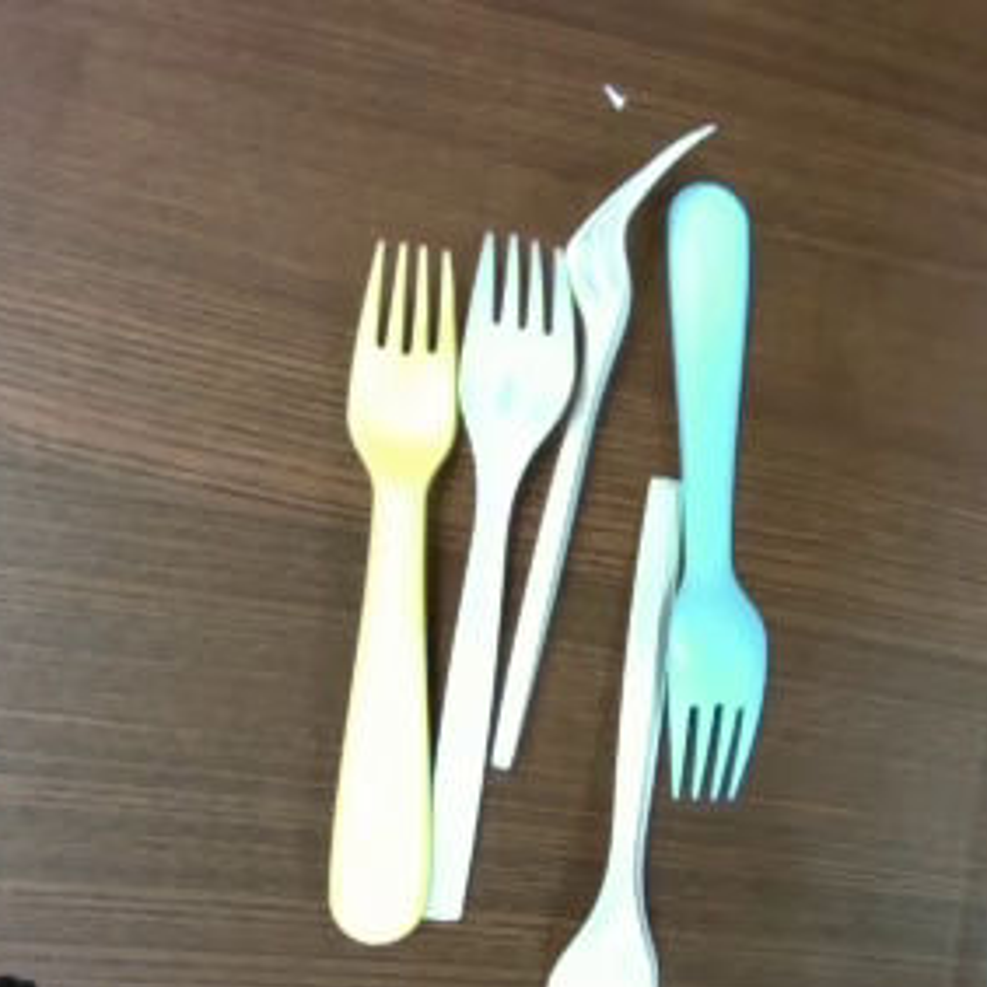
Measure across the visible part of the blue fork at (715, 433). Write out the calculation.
Physical size ≈ 15.7 cm
Edge pixels: (715, 187), (715, 799)
Apparent size = 799 - 187 = 612 px
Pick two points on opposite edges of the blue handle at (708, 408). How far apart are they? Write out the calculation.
Physical size ≈ 10.1 cm
Edge pixels: (708, 183), (708, 568)
Apparent size = 568 - 183 = 385 px
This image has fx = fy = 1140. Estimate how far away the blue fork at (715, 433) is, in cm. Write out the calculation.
Distance = focal length * physical size / apparent size = 1140 * 15.7 / 612 = 29.2 cm
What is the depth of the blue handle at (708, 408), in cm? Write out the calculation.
Distance = focal length * physical size / apparent size = 1140 * 10.1 / 385 = 29.9 cm
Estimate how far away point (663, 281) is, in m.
0.29
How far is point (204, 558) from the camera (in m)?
0.26
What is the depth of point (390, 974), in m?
0.26
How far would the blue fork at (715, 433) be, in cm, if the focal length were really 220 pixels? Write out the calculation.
Distance = focal length * physical size / apparent size = 220 * 15.7 / 612 = 5.6 cm
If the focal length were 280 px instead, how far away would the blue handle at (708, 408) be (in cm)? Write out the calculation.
Distance = focal length * physical size / apparent size = 280 * 10.1 / 385 = 7.3 cm
